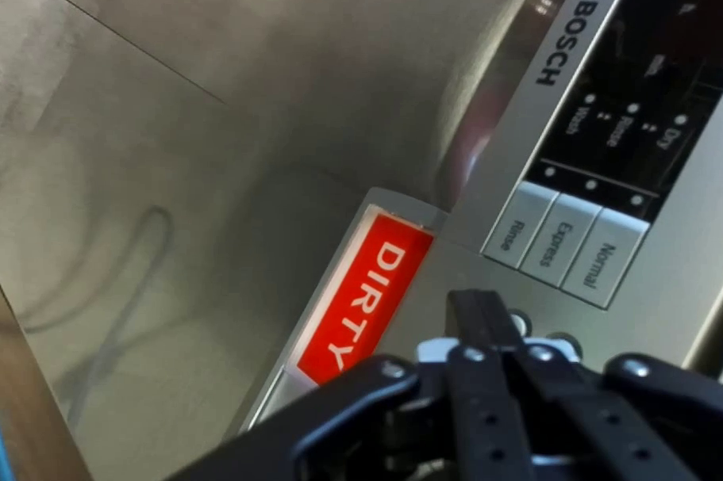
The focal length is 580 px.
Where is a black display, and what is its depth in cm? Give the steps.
Position in the image: (683, 23)
Opposite edges: (598, 39), (716, 103)
Apparent size = √((716 − 598)² + (103 − 39)²) = 134 px
True size ≈ 4.7 cm
Depth = focal length × true size ÷ apparent size = 580 × 4.7 ÷ 134 = 20.3 cm
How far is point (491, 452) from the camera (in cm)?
8.9
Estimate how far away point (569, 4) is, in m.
0.219
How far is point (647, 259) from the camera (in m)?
0.176
